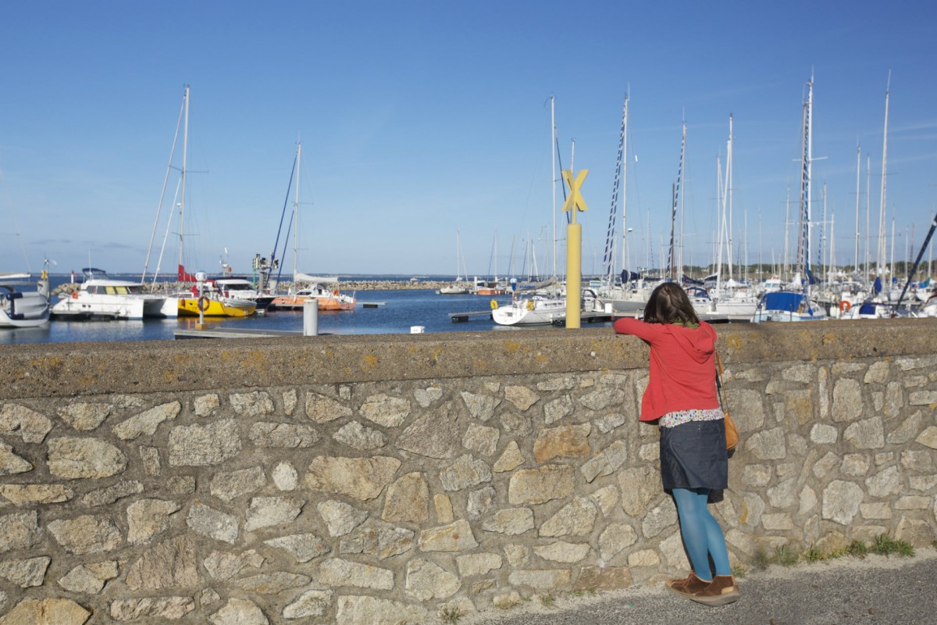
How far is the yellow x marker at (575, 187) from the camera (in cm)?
541.8
